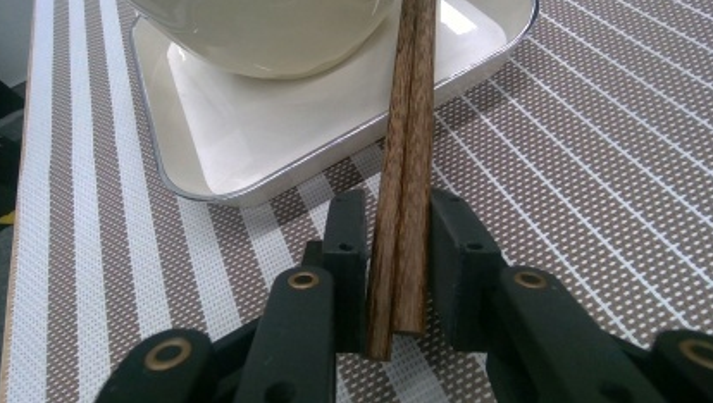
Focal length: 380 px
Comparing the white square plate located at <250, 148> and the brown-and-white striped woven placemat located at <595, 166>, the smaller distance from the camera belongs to the brown-and-white striped woven placemat.
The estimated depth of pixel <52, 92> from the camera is 0.210 m.
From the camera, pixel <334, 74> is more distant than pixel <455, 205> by 0.069 m.
